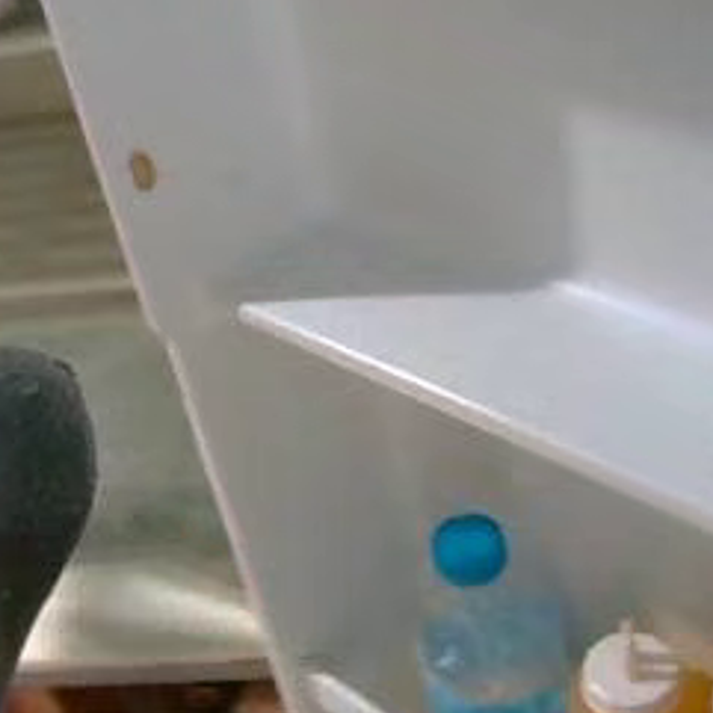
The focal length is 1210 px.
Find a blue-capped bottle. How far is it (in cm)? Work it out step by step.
Pixel: (498, 673)
Edges: (424, 673), (569, 670)
Size in pixels = √((569 - 424)² + (673 - 670)²) = 145 px
True size ≈ 6.4 cm
Distance = focal length × true size / size in pixels = 1210 × 6.4 / 145 = 53.4 cm
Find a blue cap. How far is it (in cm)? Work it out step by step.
Pixel: (471, 548)
Edges: (433, 548), (507, 548)
Size in pixels = 507 - 433 = 74 px
True size ≈ 3.0 cm
Distance = focal length × true size / size in pixels = 1210 × 3.0 / 74 = 49.1 cm
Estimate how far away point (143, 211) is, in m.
0.441
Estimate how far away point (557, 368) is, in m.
0.393
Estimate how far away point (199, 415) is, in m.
0.496
